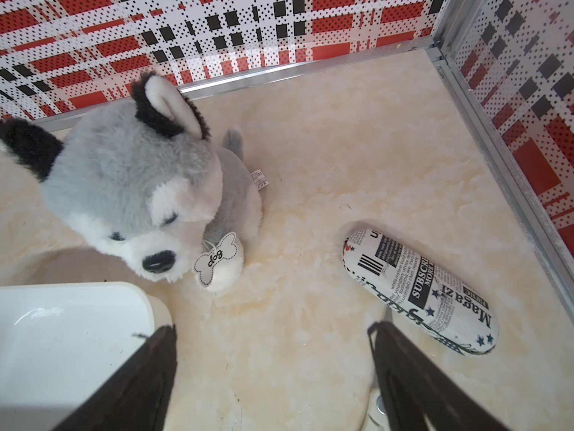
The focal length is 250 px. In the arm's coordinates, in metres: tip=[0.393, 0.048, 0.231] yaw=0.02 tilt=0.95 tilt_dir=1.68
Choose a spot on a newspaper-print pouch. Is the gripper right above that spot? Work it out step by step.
Newspaper-print pouch: at (420, 291)
Going straight down, the gripper lands at: (298, 342)
Offset right in the image ≈ 0.127 m
Offset up in the image ≈ 0.043 m
Image right, in the arm's axes = (cos(yaw), sin(yaw)) = (cos(0.02), sin(0.02)) = (1.000, 0.020)
Image up, in the arm's axes = (-sin(yaw), cos(yaw)) = (-0.020, 1.000)
Move = offset right · image right + offset up · image up = 0.127 · (1.000, 0.020) + 0.043 · (-0.020, 1.000) = (0.126, 0.046) m
New position = tip + move = (0.393, 0.048) + (0.126, 0.046) = (0.519, 0.094) m
Distance to move = √(0.126² + 0.046²) = 0.134 m
Lined up (within 0.02 m)? 0.134 ≥ 0.02, so no
